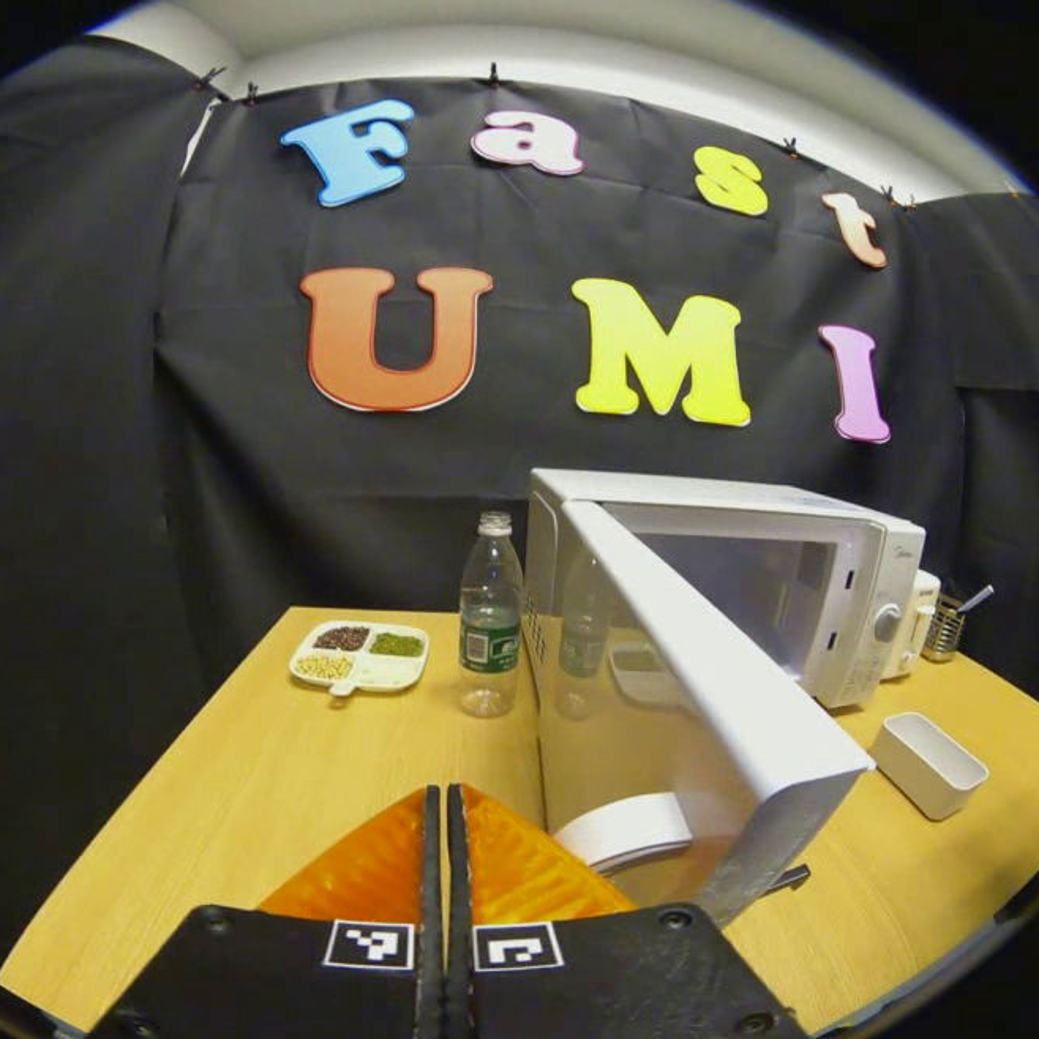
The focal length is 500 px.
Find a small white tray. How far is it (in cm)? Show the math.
Pixel: (381, 673)
Edge pixels: (291, 658), (427, 658)
Size in pixels = 427 − 291 = 136 px
Real size ≈ 15.2 cm
Distance = focal length × real size / size in pixels = 500 × 15.2 / 136 = 55.9 cm
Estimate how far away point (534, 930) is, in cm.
6.4
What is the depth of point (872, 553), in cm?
36.2
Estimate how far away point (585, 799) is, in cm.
21.8
